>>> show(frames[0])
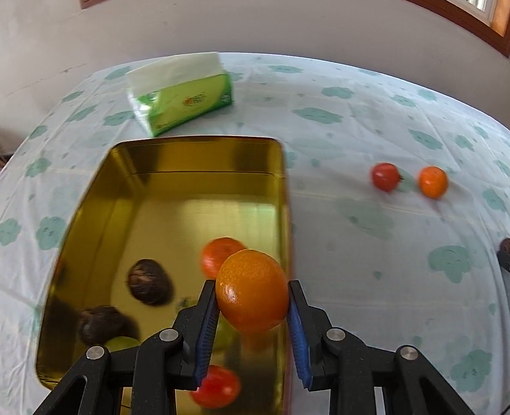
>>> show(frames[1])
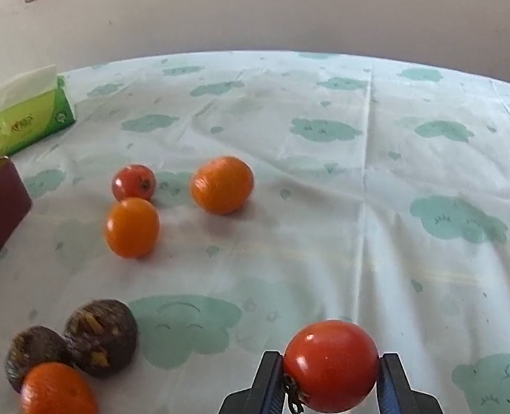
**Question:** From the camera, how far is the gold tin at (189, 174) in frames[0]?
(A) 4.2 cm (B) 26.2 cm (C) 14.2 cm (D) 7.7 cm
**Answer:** B

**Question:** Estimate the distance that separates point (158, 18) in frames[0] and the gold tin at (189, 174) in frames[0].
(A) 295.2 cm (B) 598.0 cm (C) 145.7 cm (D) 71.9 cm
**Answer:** D

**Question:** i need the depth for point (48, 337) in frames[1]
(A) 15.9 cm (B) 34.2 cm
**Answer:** A

